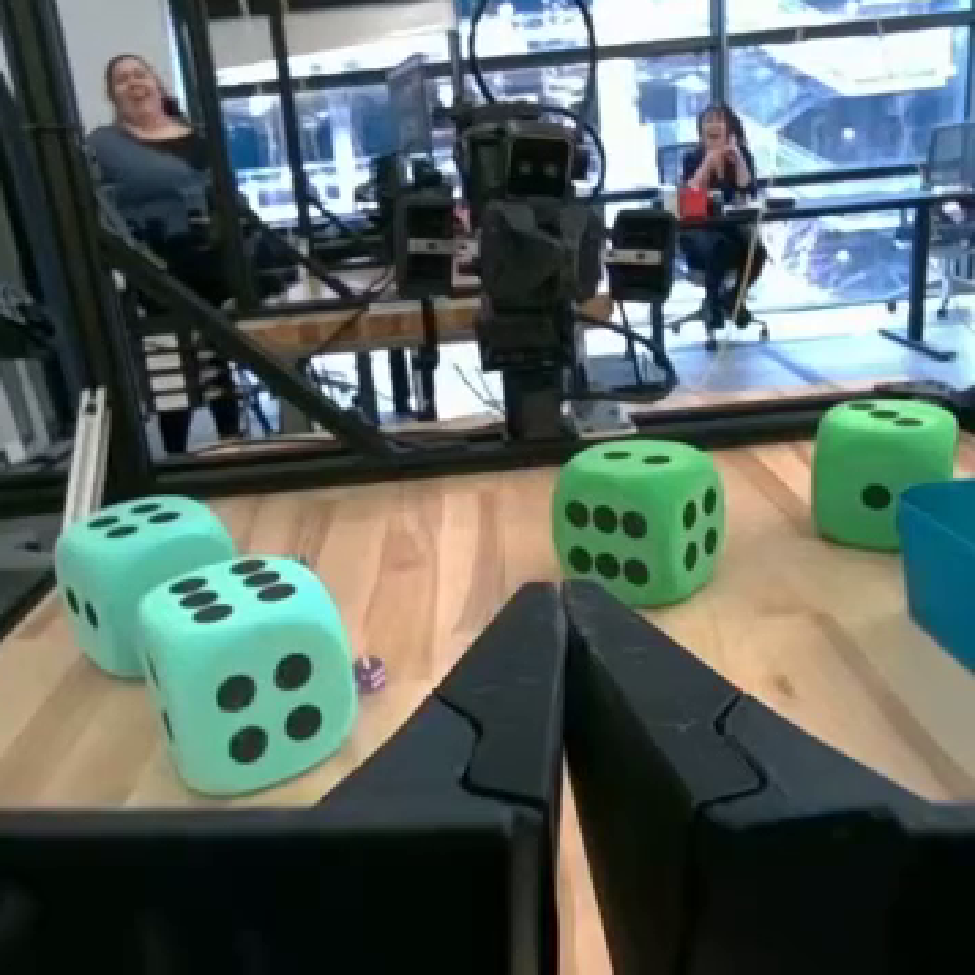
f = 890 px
Operator: Could you tell me the width of the teal die at 241,624?
Robot: 8.2 centimeters
